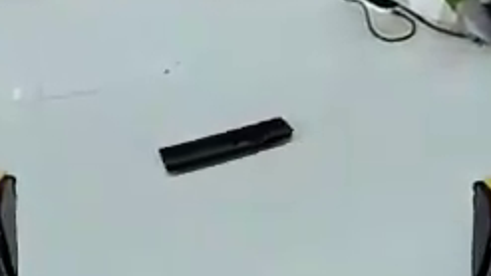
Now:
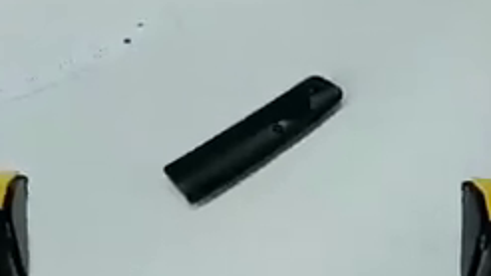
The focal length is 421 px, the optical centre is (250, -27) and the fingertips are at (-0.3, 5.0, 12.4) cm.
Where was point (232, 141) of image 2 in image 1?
[208, 144]
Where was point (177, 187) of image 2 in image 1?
[163, 162]
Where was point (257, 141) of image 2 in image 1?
[222, 147]
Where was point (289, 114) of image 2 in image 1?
[250, 137]
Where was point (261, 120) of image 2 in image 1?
[233, 136]
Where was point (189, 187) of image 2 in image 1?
[171, 163]
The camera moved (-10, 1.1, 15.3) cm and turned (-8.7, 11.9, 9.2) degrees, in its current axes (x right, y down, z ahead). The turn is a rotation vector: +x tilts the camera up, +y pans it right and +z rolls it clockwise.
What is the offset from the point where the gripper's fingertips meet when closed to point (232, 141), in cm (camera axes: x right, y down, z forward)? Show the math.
Same point in image 1: (208, 144)
Lens distortion: significant, but it mostly cancels in the depth
With the camera's turn undone = (208, 144) rotated by (8.7, -11.9, -9.2) degrees = (144, 89)
Shift in x = 144 - 232 = -88 px
Pixels from centre = 144 - 250 = -106 px
Depth = (focal length · move right - pixels from centre · move ahead) / shift = (421 · (-10) - (-106) · 15.3) / (-88) = (-4210 - (-1621.8)) / (-88) = -2588.2 / (-88) = 29.4 cm
Right of the camera ≈ -1.3 cm
Down from the camera ≈ 12.4 cm
Offset = (right, down, depth) - fingertips = (-1.3, 12.4, 29.4) - (-0.3, 5.0, 12.4) = (-1.0, 7.4, 17.0) cm
If I closed now, would that point be between the fingertips? no
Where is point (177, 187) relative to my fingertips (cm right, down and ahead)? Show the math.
Same point in image 1: (163, 162)
Lens distortion: significant, but it mostly cancels in the depth
With the camera's turn undone = (163, 162) rotated by (8.7, -11.9, -9.2) degrees = (102, 116)
Shift in x = 102 - 177 = -75 px
Pixels from centre = 102 - 250 = -148 px
Depth = (focal length · move right - pixels from centre · move ahead) / shift = (421 · (-10) - (-148) · 15.3) / (-75) = (-4210 - (-2264.4)) / (-75) = -1945.6 / (-75) = 25.9 cm
Right of the camera ≈ -5.0 cm
Down from the camera ≈ 14.6 cm
Offset = (right, down, depth) - fingertips = (-5.0, 14.6, 25.9) - (-0.3, 5.0, 12.4) = (-4.7, 9.6, 13.5) cm
If I closed now, would that point be between the fingertips? no
